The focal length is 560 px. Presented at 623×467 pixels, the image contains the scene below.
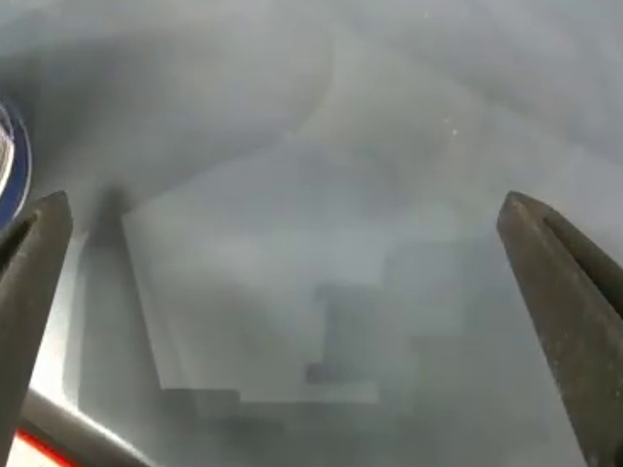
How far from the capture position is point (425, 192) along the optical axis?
15.8 centimetres

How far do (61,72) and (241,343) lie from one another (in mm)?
93

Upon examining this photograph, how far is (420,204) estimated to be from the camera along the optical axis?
0.512 feet

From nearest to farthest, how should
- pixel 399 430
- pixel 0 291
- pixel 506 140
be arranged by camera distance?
pixel 0 291, pixel 399 430, pixel 506 140

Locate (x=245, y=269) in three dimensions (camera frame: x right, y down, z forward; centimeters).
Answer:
(-1.7, 0.9, 14.0)

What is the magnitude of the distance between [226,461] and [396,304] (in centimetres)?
5.6

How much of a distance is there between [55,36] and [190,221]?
0.238 ft

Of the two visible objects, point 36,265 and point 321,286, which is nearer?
point 36,265

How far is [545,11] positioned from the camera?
7.45 inches

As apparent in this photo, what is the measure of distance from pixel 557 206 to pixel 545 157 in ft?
0.051

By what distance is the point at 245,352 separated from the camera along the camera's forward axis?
13.3 centimetres

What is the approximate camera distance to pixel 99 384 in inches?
5.08

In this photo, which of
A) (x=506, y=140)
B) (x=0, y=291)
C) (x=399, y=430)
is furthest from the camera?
(x=506, y=140)

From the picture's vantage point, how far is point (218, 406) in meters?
0.130

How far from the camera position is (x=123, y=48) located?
156 mm

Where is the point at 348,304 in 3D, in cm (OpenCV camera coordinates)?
(0.9, 1.8, 14.1)

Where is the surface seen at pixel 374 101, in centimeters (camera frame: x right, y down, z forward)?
(1.8, -3.9, 16.5)

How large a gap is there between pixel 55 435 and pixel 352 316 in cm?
7.8

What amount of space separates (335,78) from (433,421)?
0.097 m

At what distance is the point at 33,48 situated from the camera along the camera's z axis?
0.153m

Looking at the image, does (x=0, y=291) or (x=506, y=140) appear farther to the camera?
(x=506, y=140)

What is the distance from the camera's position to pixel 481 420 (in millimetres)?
138

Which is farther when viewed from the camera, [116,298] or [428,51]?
[428,51]
